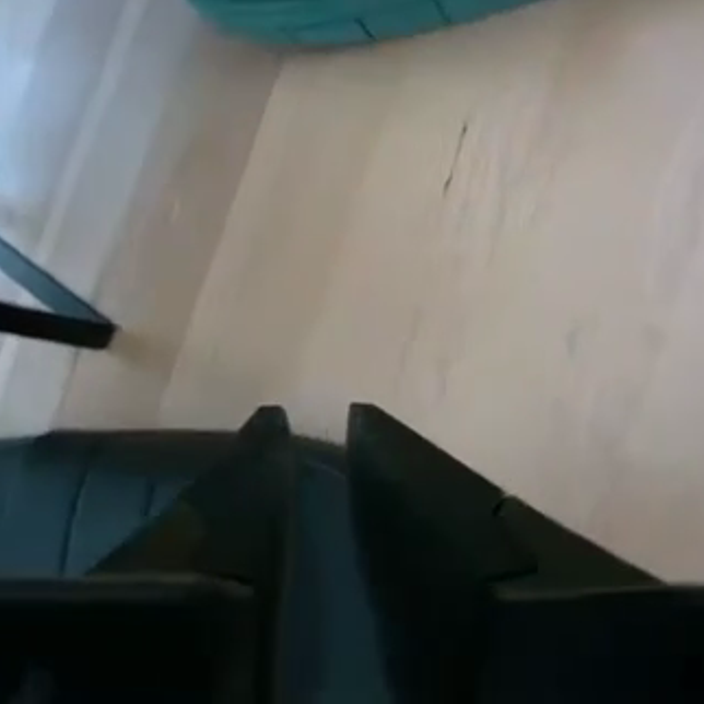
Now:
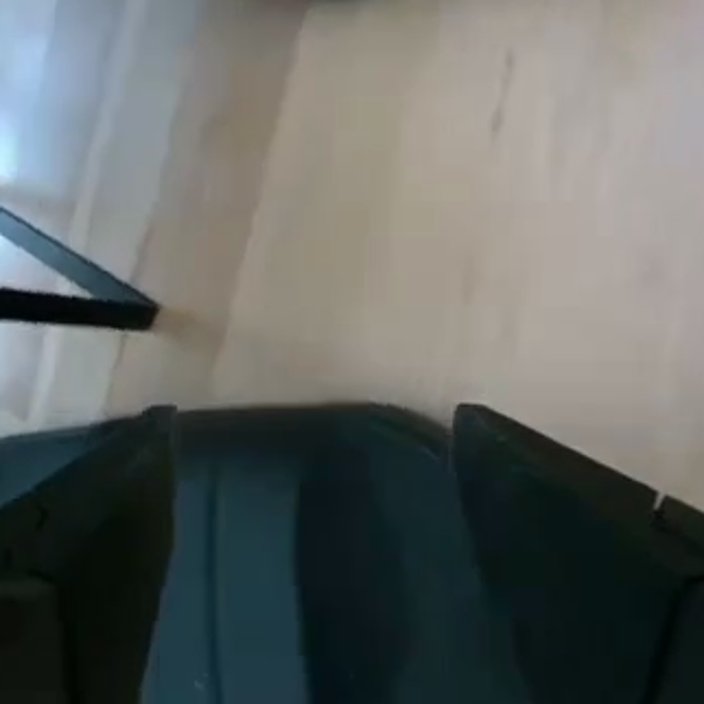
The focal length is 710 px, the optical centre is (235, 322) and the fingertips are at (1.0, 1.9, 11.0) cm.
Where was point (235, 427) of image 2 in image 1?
[176, 447]
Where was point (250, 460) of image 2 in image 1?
[183, 479]
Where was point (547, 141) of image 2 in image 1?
[493, 206]
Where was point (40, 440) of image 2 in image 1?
out of view
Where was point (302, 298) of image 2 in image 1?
[255, 331]
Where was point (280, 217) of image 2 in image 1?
[241, 253]
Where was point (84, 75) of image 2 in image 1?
[66, 98]
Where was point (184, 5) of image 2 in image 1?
[169, 45]
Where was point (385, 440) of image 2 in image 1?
[315, 471]
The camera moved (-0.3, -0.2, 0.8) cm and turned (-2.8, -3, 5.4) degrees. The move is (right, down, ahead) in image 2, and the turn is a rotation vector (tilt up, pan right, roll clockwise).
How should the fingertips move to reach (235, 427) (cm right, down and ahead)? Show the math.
In image 1: (176, 447)
Lens distortion: small, but the point shifts too little to triangulate reliably
Estimated depth ≈ 18.9 cm
Right of the camera = (x - centre x) · depth / focal length = (235 - 235) · 18.9 / 710 = 0.0 cm
Down from the camera = (y - centre y) · depth / focal length = (427 - 322) · 18.9 / 710 = 2.8 cm
Offset = (right, down, depth) - fingertips = (0.0, 2.8, 18.9) - (1.0, 1.9, 11.0) = (-1.0, 0.9, 7.9) cm
Between the fingers? no
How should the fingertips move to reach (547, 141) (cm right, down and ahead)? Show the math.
In image 1: (493, 206)
Lens distortion: small, but the point shifts too little to triangulate reliably
Estimated depth ≈ 18.6 cm
Right of the camera = (x - centre x) · depth / focal length = (547 - 235) · 18.6 / 710 = 8.2 cm
Down from the camera = (y - centre y) · depth / focal length = (141 - 322) · 18.6 / 710 = -4.7 cm
Offset = (right, down, depth) - fingertips = (8.2, -4.7, 18.6) - (1.0, 1.9, 11.0) = (7.2, -6.6, 7.6) cm
Between the fingers? no
